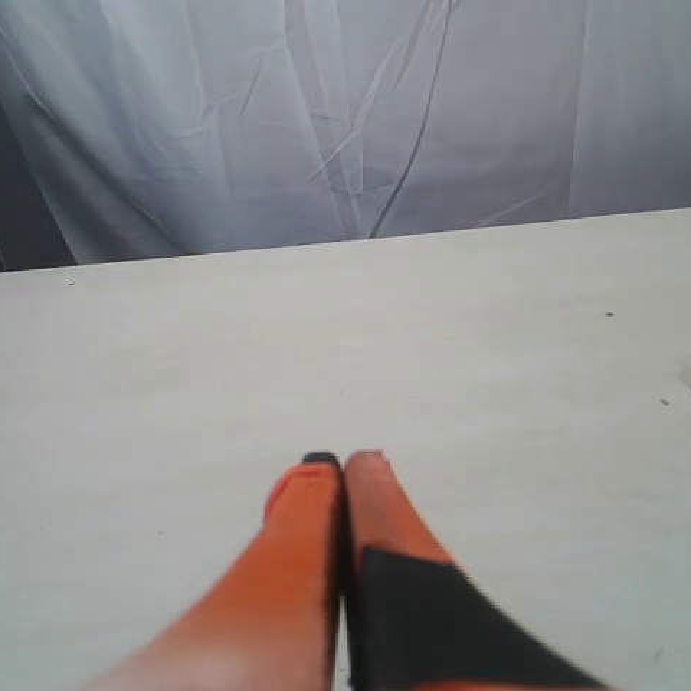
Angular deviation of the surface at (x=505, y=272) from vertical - 90°
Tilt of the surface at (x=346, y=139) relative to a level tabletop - 86°
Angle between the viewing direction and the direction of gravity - 59°
